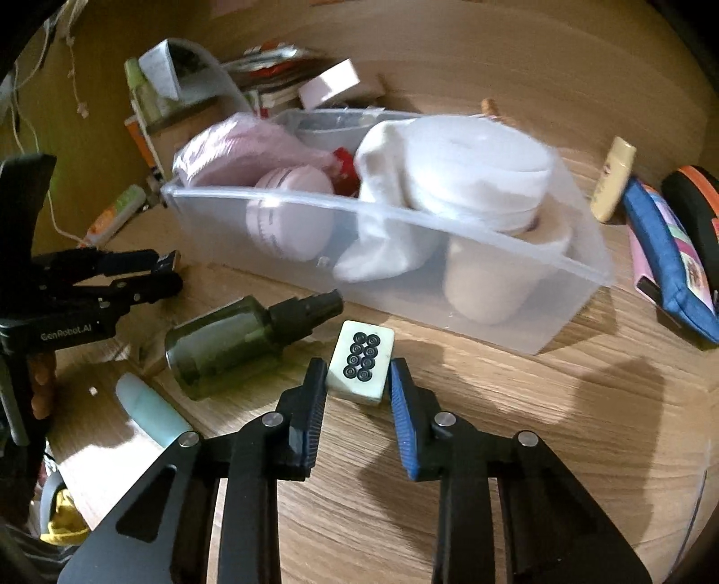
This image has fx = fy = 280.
Query: When you look at this picture and think about how far things are from the camera, which would you say is nearer, the spot at (538, 275) or the spot at (141, 265)? Reply in plain English.
Result: In the depth comparison of the spot at (538, 275) and the spot at (141, 265), the closer one is the spot at (538, 275).
Query: For this photo, is the spot at (528, 339) or the spot at (434, 136) closer to the camera? Reply in plain English.
Result: Looking at the spot at (528, 339) and the spot at (434, 136), what sits nearer the lens is the spot at (434, 136).
Query: What depth does the camera see the spot at (282, 491) at (centimetres)? Reply in plain English.
Result: From the look of it, the spot at (282, 491) is 10.4 cm from the camera.
Query: depth of the spot at (347, 260)
I need it in centimetres. Reply in plain English.
Result: The depth of the spot at (347, 260) is 13.9 cm.
Query: From where this photo was taken, how far away is the spot at (385, 341) (centimetres)? Reply in plain English.
Result: Along the camera's viewing axis, the spot at (385, 341) is 12.1 cm out.
Query: dist the spot at (347, 260) to the spot at (141, 265) (centimetres)? Reply in plain English.
Result: The segment joining the spot at (347, 260) and the spot at (141, 265) has a length of 18.1 cm.
